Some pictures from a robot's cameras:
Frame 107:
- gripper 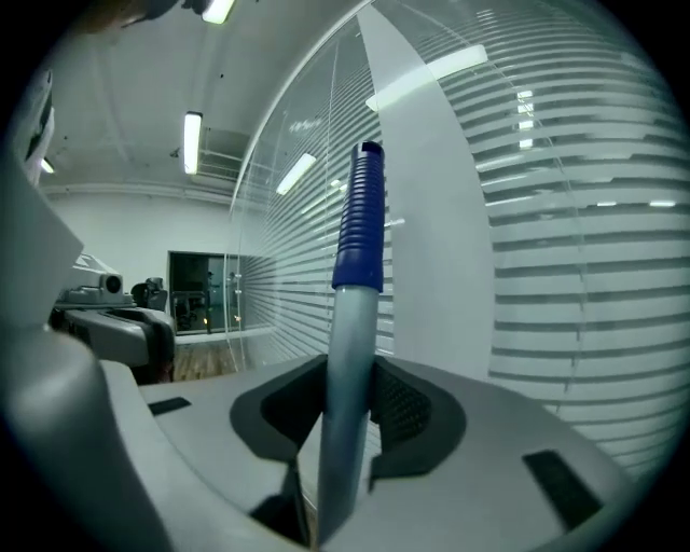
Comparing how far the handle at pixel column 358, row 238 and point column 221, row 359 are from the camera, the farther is point column 221, row 359.
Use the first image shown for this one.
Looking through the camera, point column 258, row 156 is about 99.9 cm away.
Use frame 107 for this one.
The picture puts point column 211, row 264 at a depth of 300.9 cm.
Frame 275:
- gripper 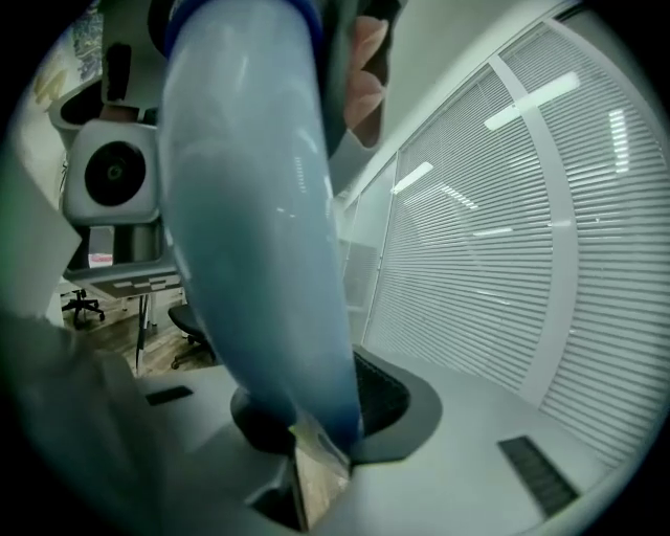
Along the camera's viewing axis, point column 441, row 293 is 72.7 cm out.
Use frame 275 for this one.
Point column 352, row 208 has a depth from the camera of 292.4 cm.
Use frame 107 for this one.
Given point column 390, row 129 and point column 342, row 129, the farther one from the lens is point column 342, row 129.
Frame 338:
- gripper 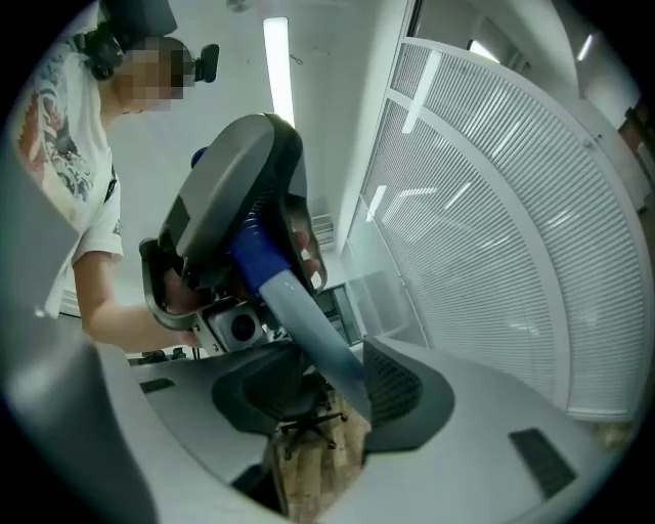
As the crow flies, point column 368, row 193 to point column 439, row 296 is 141.2 cm.
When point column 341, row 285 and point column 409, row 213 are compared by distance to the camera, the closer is point column 409, row 213.
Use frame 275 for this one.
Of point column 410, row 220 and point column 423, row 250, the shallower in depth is point column 423, row 250.
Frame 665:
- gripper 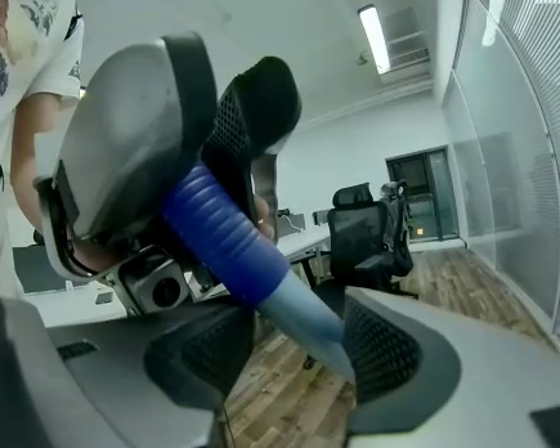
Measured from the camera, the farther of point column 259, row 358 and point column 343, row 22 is point column 343, row 22.
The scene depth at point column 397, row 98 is 284.5 cm.
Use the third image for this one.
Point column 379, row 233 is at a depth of 187.0 cm.
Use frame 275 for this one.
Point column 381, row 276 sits 139.3 cm from the camera.
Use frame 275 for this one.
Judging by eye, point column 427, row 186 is 93.8 cm from the camera.
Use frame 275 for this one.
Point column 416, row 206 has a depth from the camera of 104.8 cm.
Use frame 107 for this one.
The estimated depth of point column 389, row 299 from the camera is 19.2 cm.
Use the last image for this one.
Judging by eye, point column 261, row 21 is 179.9 cm from the camera.
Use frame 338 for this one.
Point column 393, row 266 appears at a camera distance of 176.2 cm.
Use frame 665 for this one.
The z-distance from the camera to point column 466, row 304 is 126.2 cm.
